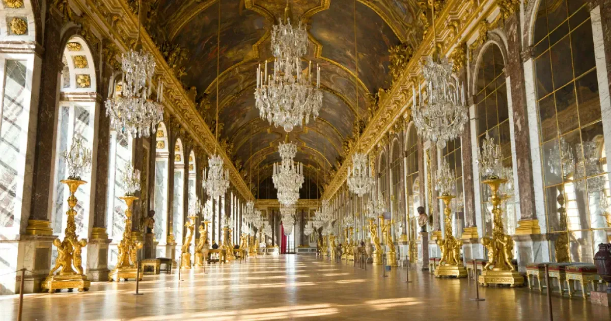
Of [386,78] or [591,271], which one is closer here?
[591,271]

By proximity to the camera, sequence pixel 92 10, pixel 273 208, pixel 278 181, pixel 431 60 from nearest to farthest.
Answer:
pixel 431 60 → pixel 92 10 → pixel 278 181 → pixel 273 208

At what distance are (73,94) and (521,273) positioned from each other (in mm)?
10266

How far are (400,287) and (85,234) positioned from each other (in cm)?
693

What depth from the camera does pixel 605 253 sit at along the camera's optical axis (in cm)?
610

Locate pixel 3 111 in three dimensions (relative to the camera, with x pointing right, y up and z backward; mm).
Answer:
(-5318, 865, -8516)

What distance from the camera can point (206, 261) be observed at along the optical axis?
24.2m

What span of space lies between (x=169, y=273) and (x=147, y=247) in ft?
4.27

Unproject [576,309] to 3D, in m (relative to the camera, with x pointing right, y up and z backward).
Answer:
(3.20, -1.75, -5.71)

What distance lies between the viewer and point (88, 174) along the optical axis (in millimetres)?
11070

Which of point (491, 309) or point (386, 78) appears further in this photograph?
point (386, 78)

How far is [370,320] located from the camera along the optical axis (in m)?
5.00

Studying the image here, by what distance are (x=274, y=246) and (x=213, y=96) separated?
33.7 m

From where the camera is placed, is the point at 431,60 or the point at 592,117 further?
the point at 431,60

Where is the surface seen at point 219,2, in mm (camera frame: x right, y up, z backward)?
(-3040, 5570, -17047)

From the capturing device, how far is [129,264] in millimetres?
11805

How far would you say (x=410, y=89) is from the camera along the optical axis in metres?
16.9

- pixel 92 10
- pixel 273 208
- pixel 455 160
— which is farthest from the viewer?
pixel 273 208

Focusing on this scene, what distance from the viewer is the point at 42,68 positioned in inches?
344

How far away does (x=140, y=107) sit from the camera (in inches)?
322

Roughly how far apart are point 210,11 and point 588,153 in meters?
13.5

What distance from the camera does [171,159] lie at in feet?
59.5

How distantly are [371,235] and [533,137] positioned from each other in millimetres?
12676
